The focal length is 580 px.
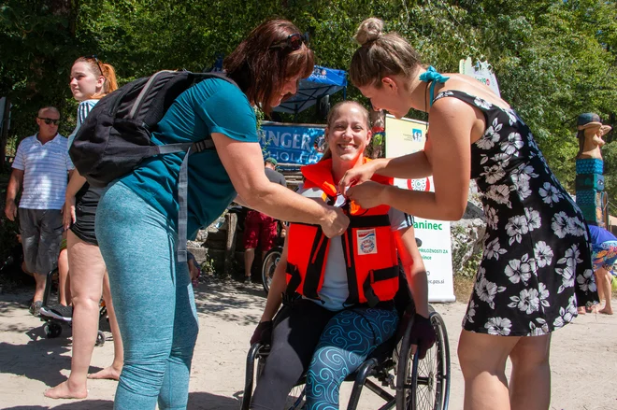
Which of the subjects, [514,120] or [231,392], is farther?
[231,392]

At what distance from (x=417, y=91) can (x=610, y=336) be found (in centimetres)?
446

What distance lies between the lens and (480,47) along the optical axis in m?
8.36

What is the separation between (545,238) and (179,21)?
562 inches

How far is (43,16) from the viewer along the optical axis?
22.3 feet

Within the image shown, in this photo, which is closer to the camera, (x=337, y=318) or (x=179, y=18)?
(x=337, y=318)

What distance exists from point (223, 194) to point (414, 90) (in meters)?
0.83

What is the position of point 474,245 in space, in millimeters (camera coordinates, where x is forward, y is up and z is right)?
(8062, -557, 2300)

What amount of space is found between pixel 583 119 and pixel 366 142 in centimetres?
501

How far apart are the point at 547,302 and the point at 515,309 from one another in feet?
0.41

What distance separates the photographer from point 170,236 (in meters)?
2.03

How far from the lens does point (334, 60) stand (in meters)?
12.7

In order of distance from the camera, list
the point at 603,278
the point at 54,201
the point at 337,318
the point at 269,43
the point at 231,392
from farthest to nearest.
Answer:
1. the point at 603,278
2. the point at 54,201
3. the point at 231,392
4. the point at 337,318
5. the point at 269,43

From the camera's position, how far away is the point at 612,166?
84.6 feet

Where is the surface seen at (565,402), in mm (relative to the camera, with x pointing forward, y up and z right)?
(3693, -1258, 1629)

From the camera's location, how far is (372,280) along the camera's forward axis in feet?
8.55

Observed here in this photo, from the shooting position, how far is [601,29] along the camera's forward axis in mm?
27484

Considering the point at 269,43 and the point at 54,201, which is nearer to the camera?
the point at 269,43

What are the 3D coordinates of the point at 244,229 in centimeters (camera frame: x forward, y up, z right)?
(808, -34, -89)

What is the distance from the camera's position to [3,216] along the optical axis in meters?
6.43

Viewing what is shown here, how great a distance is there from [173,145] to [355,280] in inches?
42.0

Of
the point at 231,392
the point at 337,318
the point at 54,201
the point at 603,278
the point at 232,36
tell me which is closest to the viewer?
the point at 337,318

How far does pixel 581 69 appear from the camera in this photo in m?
24.6
